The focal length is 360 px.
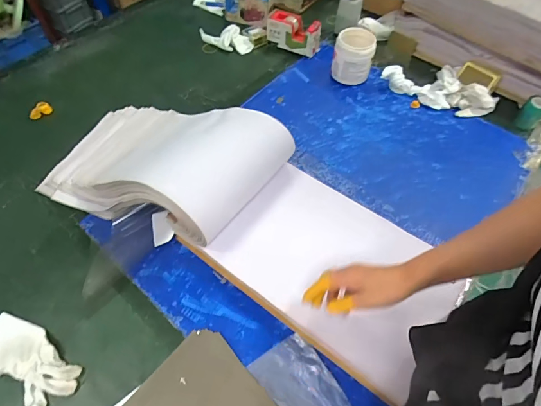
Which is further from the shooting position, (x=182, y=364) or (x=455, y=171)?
(x=455, y=171)

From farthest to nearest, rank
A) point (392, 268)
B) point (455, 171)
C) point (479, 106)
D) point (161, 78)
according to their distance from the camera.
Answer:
1. point (161, 78)
2. point (479, 106)
3. point (455, 171)
4. point (392, 268)

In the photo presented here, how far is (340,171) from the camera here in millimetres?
776

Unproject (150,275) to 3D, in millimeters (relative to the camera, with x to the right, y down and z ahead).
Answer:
(-213, 130, 636)

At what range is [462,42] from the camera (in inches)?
35.71

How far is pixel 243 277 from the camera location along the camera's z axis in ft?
1.994

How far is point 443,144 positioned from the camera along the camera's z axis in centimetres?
82.6

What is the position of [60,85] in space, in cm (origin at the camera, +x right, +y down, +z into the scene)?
(-53.0, -29.7, 90.0)

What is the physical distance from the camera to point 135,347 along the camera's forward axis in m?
0.570

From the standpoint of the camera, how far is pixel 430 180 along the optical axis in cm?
76.5

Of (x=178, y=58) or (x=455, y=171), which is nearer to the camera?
(x=455, y=171)

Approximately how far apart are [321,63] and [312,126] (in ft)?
0.785

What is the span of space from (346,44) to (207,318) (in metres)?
0.703

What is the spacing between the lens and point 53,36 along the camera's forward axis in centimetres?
183.1

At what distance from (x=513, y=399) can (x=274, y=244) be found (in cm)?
41.8

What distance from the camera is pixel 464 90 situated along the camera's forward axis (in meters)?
0.881

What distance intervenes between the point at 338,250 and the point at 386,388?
23.0 cm

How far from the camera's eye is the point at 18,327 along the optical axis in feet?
1.888

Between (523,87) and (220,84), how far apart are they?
762 mm

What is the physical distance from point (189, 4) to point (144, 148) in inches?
25.40

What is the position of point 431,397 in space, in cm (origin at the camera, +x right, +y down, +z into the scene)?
(17.2, 20.8, 38.1)

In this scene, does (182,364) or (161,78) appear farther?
(161,78)

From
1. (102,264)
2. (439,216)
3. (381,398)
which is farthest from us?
(439,216)
